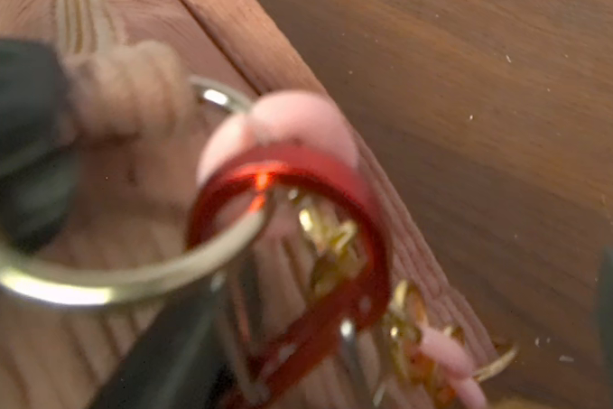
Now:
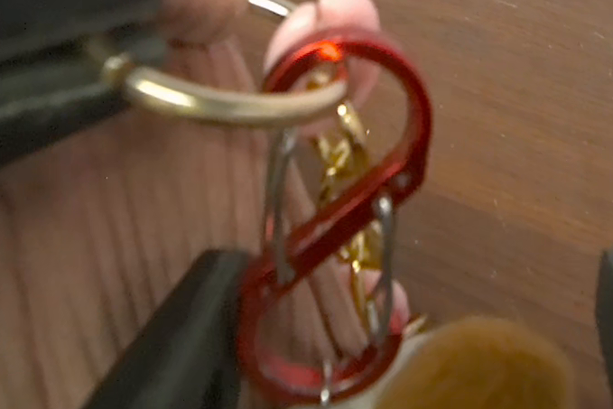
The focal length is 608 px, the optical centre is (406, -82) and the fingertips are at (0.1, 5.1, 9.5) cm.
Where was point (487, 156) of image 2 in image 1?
[596, 146]
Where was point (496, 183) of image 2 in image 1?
[606, 177]
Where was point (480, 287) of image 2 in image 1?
[582, 291]
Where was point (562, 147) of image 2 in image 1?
out of view
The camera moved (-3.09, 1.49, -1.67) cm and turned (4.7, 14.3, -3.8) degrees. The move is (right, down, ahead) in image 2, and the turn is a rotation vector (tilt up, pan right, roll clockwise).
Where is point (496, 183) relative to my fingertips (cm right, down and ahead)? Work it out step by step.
Same point in image 1: (606, 177)
Lens distortion: small
Corrected for the turn = (606, 177) rotated by (-4.7, -14.3, 3.8) degrees = (433, 232)
Disparity in x = 433 - 496 = -63 px
Pixels from centre = 433 - 406 = 27 px
Depth = (focal length * move right - pixels from centre * move ahead) / disparity = (608 * (-3.09) - 27 * (-1.67)) / (-63) = (-1878.72 - (-45.09)) / (-63) = -1833.63 / (-63) = 29.1 cm
Right of the camera ~ 4.3 cm
Down from the camera ~ 11.8 cm
Offset = (right, down, depth) - fingertips = (4.3, 11.8, 29.1) - (0.1, 5.1, 9.5) = (4.2, 6.7, 19.6) cm
If I closed now, would that point be between the fingertips? no
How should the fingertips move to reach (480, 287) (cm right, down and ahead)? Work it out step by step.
Same point in image 1: (582, 291)
Lens distortion: small
Corrected for the turn = (582, 291) rotated by (-4.7, -14.3, 3.8) degrees = (404, 355)
Disparity in x = 404 - 480 = -76 px
Pixels from centre = 404 - 406 = -2 px
Depth = (focal length * move right - pixels from centre * move ahead) / disparity = (608 * (-3.09) - (-2) * (-1.67)) / (-76) = (-1878.72 - 3.34) / (-76) = -1882.06 / (-76) = 24.8 cm
Right of the camera ~ 3.0 cm
Down from the camera ~ 14.1 cm
Offset = (right, down, depth) - fingertips = (3.0, 14.1, 24.8) - (0.1, 5.1, 9.5) = (2.9, 9.0, 15.3) cm
If I closed now, would that point be between the fingertips? no
